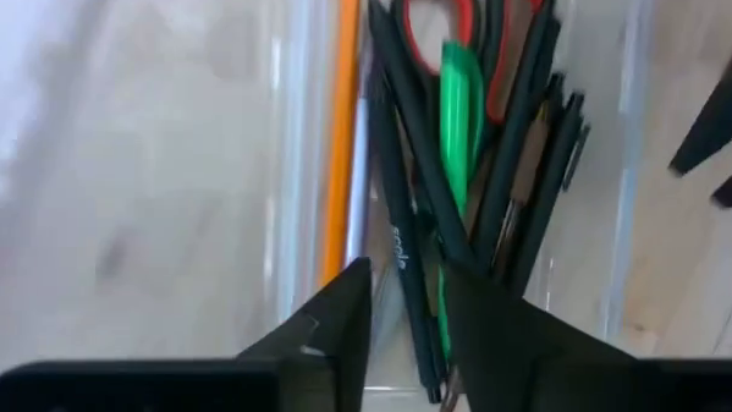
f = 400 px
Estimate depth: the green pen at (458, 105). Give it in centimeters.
15.4 cm.
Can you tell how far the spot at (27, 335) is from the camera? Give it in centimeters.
16.3 cm.
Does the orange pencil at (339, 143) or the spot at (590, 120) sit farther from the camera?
The spot at (590, 120).
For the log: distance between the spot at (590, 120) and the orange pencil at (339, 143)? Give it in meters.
0.125 m.
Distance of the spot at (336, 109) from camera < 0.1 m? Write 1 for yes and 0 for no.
0
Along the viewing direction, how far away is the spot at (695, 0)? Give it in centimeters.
19.4 cm.
